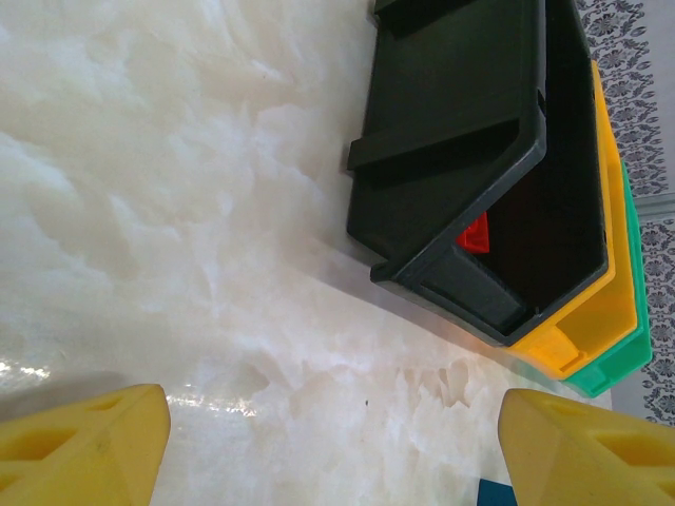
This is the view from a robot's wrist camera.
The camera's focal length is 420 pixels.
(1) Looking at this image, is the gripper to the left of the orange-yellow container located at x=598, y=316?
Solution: yes
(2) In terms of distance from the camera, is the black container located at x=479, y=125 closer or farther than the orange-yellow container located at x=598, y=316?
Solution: closer
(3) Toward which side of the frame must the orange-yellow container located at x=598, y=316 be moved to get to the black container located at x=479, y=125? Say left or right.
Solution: left
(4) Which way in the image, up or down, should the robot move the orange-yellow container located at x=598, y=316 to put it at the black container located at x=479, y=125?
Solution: up
